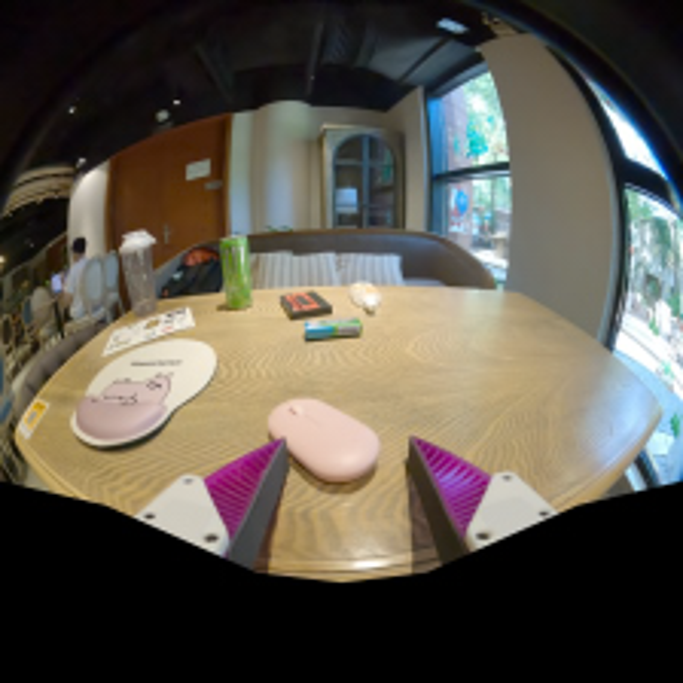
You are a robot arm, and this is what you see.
Question: Checking: how far is the spot at pixel (x=211, y=443) from my camera right now? In millimeters, please.
Answer: Looks like 205 mm.

Question: How much farther from the camera is the spot at pixel (x=248, y=306) than the spot at pixel (x=379, y=483)? In millimeters, please.
Answer: The spot at pixel (x=248, y=306) is 357 mm farther back.

Question: Find which of the spot at pixel (x=245, y=205) and the spot at pixel (x=352, y=236) lies farther from the camera.
Answer: That would be the spot at pixel (x=245, y=205).

